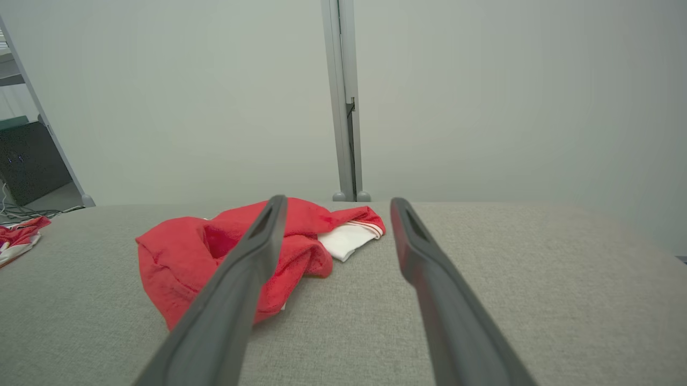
Checking: how far is the spot at (118, 111) from my camera right now? Roughly is fine. Say it as you would aloud.
seven hundred fifty-nine millimetres
Tell me the distance from the viewpoint to the spot at (371, 231). Roughly is fine. Say it as you would aloud.
three hundred thirty-four millimetres
Along the viewing direction, how far away is the spot at (625, 36)? Roughly is fine. Say it as you would aloud.
four hundred eighty millimetres
At what distance from the camera does the spot at (391, 161) appear? Roughly is fine. Say it as you would aloud.
six hundred eighty-nine millimetres
Find which of the spot at (525, 25) and the spot at (388, 301) lies farther from the camera.
the spot at (525, 25)
How far is the spot at (248, 75) from me, looking through this camera? Roughly is fine. Say it as you would aloud.
six hundred fifty-two millimetres
Kindly provide the distance between the spot at (391, 161) and the spot at (248, 75). Roughly is fine. Say it as you would aloud.
four hundred twenty-one millimetres
